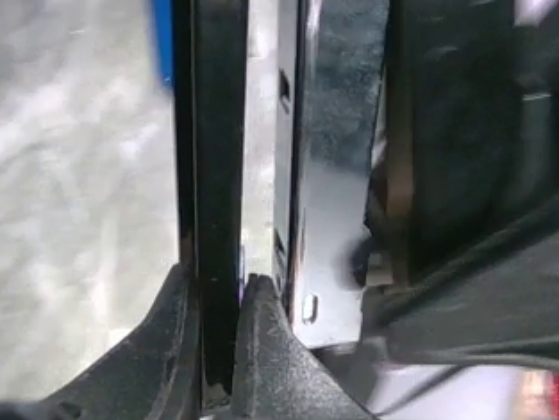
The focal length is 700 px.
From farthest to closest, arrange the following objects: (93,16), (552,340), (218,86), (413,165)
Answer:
(93,16) → (552,340) → (413,165) → (218,86)

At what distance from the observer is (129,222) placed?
0.302 metres

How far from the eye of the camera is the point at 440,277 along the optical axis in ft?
0.425

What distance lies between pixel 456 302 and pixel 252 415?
0.064 m

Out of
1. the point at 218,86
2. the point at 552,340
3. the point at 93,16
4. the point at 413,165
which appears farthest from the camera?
the point at 93,16

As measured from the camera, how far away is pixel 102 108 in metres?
0.289

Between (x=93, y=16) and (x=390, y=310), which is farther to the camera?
(x=93, y=16)

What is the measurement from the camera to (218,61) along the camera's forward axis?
0.099 meters

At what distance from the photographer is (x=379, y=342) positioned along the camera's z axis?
14.0 centimetres

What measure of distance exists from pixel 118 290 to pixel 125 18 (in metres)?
0.117

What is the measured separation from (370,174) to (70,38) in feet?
0.594

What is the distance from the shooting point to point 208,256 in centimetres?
11.7

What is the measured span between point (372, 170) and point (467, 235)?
0.071ft

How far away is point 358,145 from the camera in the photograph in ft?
0.409

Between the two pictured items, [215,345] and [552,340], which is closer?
[215,345]

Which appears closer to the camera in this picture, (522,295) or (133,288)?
(522,295)

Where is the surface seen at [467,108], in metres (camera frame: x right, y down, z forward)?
(0.031, -0.017, 0.117)

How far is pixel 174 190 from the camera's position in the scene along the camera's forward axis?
1.061 ft

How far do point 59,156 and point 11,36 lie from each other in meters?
0.048

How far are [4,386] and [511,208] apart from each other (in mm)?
200

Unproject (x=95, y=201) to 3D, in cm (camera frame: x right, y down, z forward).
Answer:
(-7.6, -0.4, 28.6)

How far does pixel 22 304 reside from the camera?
259mm

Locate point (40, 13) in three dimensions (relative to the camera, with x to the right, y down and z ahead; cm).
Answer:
(-9.1, -7.5, 26.3)
